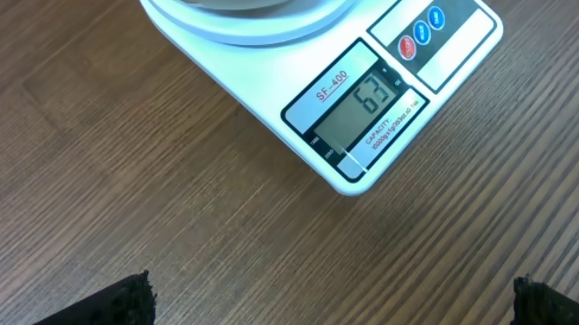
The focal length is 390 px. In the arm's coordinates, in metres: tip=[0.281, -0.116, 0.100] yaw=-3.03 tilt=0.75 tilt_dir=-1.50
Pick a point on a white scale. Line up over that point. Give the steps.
White scale: pixel (369, 108)
Spot straight below the gripper: (331, 287)
Error right in the picture ≈ 0.020 m
Error up in the picture ≈ 0.095 m
Picture right, in the arm's axes = (cos(yaw), sin(yaw)) = (cos(-3.03), sin(-3.03)) = (-0.994, -0.111)
Picture up, in the arm's axes = (-sin(yaw), cos(yaw)) = (0.111, -0.994)
Move = error right × picture right + error up × picture up = 0.020 × (-0.994, -0.111) + 0.095 × (0.111, -0.994) = (-0.009, -0.097) m
Goal = tip + move = (0.281, -0.116) + (-0.009, -0.097) = (0.272, -0.213) m
Length of the move = √((-0.009)² + (-0.097)²) = 0.097 m
Lined up before moving (within 0.02 m)? 0.097 ≥ 0.02, so no
